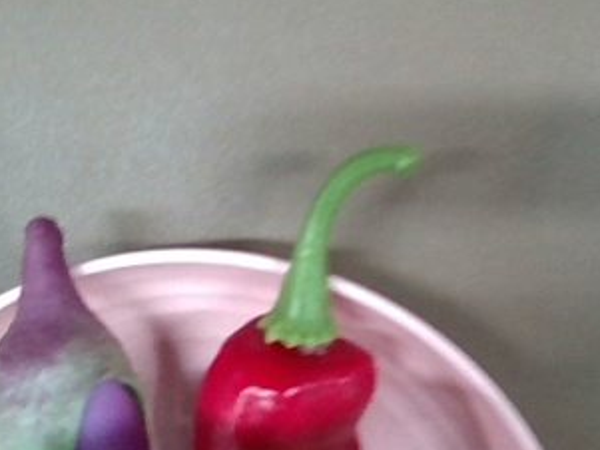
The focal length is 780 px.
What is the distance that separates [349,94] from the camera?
0.689ft

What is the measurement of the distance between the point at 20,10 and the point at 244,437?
0.427 feet

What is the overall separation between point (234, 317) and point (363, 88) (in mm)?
70

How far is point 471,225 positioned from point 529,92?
0.040 m

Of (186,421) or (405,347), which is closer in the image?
(405,347)

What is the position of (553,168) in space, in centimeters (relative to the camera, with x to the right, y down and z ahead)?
(7.0, -1.6, 20.7)

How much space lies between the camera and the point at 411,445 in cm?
20.7

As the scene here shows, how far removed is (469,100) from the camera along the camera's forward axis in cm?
20.7

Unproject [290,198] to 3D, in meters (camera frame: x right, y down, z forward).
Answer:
(-0.002, -0.007, 0.214)

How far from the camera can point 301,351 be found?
0.178 meters

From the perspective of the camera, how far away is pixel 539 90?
20.6 centimetres

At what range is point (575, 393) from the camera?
0.693ft

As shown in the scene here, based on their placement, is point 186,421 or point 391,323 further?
point 186,421

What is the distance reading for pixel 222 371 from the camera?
17.7cm

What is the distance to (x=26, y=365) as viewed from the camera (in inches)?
6.88

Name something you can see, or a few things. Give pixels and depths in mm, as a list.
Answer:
- eggplant (44, 379): 173 mm
- plate (461, 421): 201 mm
